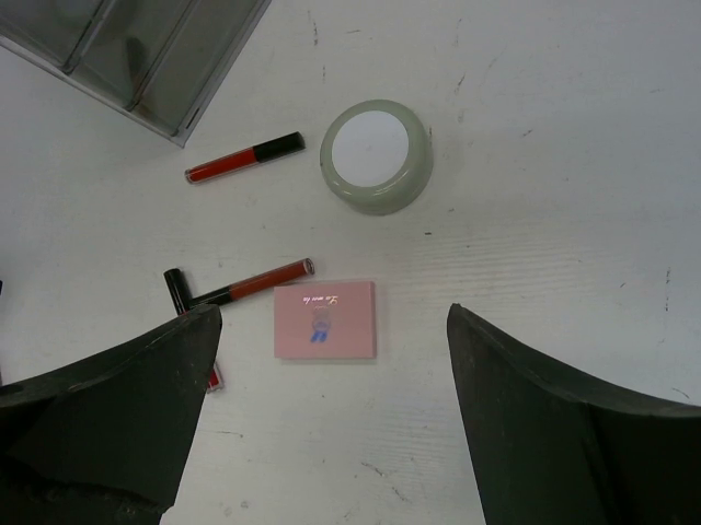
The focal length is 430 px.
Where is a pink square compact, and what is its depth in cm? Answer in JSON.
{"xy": [324, 319], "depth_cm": 29.9}
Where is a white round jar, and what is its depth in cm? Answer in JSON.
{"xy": [375, 153], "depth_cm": 28.1}
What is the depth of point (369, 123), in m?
0.285
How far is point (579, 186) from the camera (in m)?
0.266
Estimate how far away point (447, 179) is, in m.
0.293
